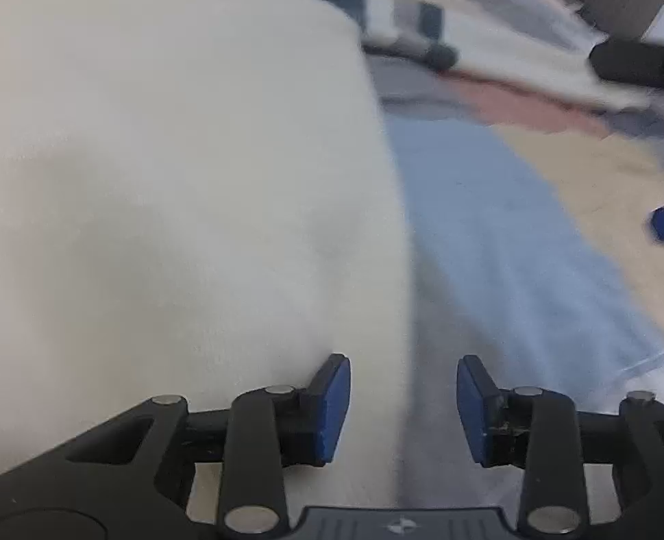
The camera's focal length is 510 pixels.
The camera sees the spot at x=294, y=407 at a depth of 10.9 centimeters.
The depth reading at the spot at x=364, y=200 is 26.4 centimeters.
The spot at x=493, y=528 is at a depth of 5.9 centimeters.
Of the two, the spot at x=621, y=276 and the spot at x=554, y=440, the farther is the spot at x=621, y=276.
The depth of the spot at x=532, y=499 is 6.4 centimeters.
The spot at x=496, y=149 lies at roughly 41.1 centimeters from the camera.
